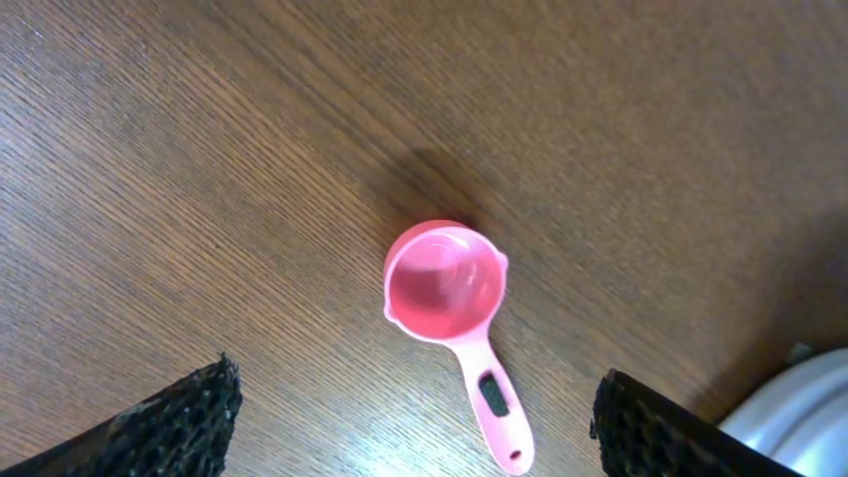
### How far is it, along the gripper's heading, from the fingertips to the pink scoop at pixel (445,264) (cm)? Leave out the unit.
8.7

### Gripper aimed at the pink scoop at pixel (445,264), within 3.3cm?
yes

